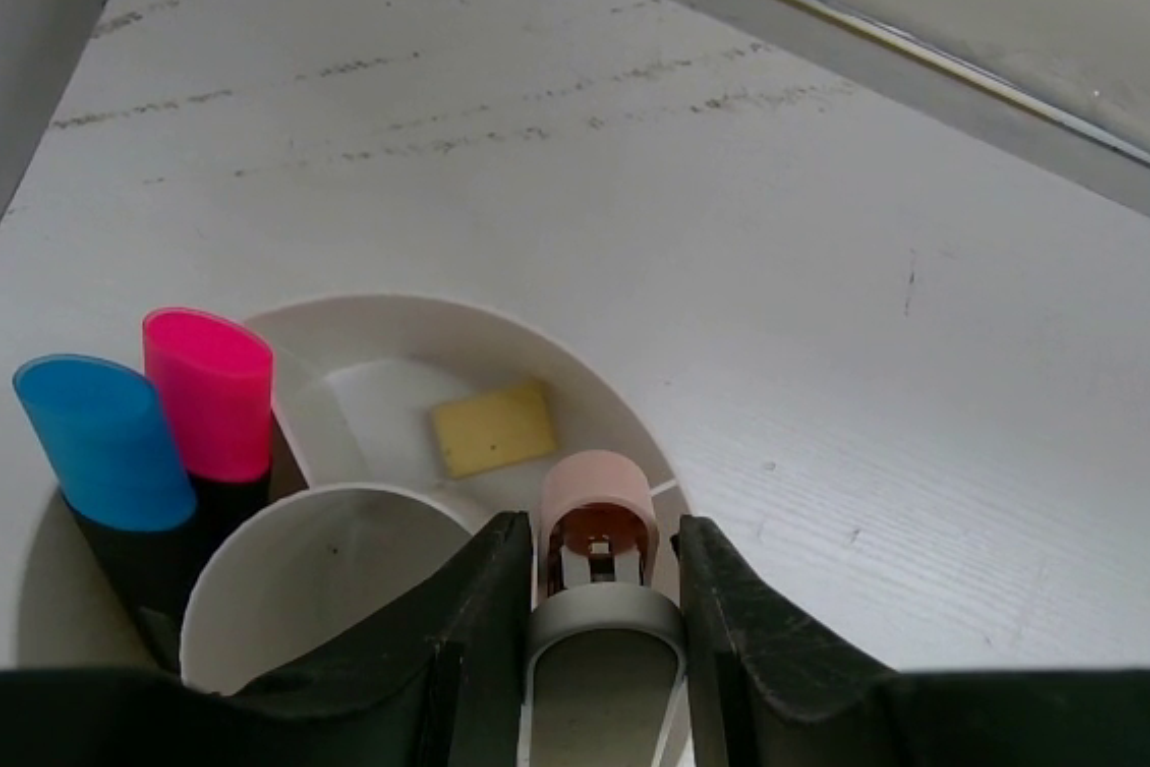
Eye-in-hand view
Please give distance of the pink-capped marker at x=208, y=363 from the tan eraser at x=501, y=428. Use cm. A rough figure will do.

roughly 9 cm

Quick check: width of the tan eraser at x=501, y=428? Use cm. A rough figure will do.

roughly 2 cm

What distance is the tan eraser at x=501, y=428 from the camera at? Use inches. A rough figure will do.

roughly 9 in

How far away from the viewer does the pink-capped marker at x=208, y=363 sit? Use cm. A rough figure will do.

roughly 16 cm

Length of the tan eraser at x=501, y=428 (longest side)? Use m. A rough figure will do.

roughly 0.03 m

